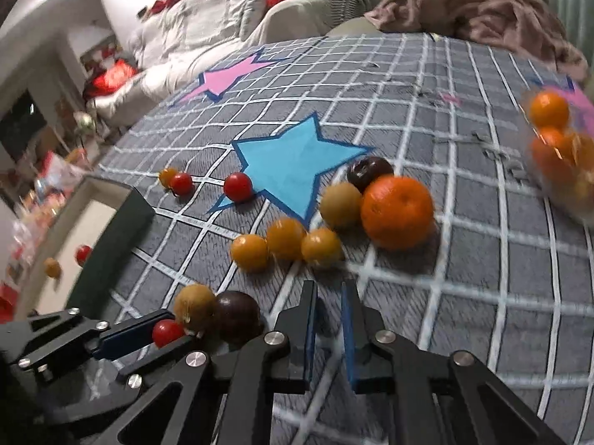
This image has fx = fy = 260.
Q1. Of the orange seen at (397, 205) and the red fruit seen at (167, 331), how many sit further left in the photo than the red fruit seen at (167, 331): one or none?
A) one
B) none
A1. B

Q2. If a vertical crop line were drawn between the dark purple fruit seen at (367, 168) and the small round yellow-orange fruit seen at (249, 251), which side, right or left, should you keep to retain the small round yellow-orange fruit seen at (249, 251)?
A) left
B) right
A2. A

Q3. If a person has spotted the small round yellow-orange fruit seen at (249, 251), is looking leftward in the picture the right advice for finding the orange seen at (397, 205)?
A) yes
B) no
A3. B

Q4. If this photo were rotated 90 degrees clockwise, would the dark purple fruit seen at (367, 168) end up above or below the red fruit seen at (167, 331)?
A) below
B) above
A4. A

